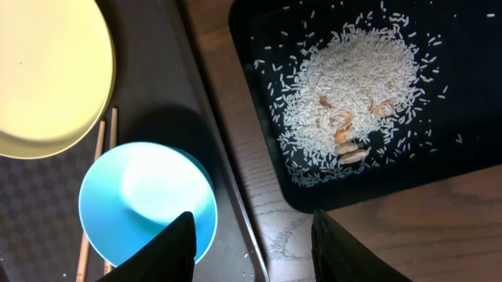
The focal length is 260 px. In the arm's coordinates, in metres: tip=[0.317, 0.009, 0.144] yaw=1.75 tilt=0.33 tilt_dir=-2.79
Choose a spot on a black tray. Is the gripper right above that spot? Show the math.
Black tray: at (464, 114)
Going straight down, the gripper lands at: (259, 159)
Gap right in the picture ≈ 0.186 m
Gap up in the picture ≈ 0.045 m
Picture right, in the arm's axes = (cos(yaw), sin(yaw)) = (cos(1.75), sin(1.75)) = (-0.178, 0.984)
Picture up, in the arm's axes = (-sin(yaw), cos(yaw)) = (-0.984, -0.178)
Move = gap right × picture right + gap up × picture up = 0.186 × (-0.178, 0.984) + 0.045 × (-0.984, -0.178) = (-0.077, 0.175) m
Target = tip + move = (0.317, 0.009) + (-0.077, 0.175) = (0.240, 0.184) m
Distance to move = √((-0.077)² + 0.175²) = 0.191 m
Lined up (within 0.02 m)? 0.191 ≥ 0.02, so no
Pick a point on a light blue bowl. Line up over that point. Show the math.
Light blue bowl: at (121, 226)
Going straight down, the gripper lands at: (259, 159)
Gap right in the picture ≈ -0.134 m
Gap up in the picture ≈ -0.065 m
Picture right, in the arm's axes = (cos(yaw), sin(yaw)) = (cos(1.75), sin(1.75)) = (-0.178, 0.984)
Picture up, in the arm's axes = (-sin(yaw), cos(yaw)) = (-0.984, -0.178)
Move = gap right × picture right + gap up × picture up = -0.134 × (-0.178, 0.984) + (-0.065) × (-0.984, -0.178) = (0.088, -0.120) m
Target = tip + move = (0.317, 0.009) + (0.088, -0.120) = (0.405, -0.111) m
Distance to move = √(0.088² + (-0.120)²) = 0.149 m
Already lined up (within 0.02 m)? 0.149 ≥ 0.02, so no
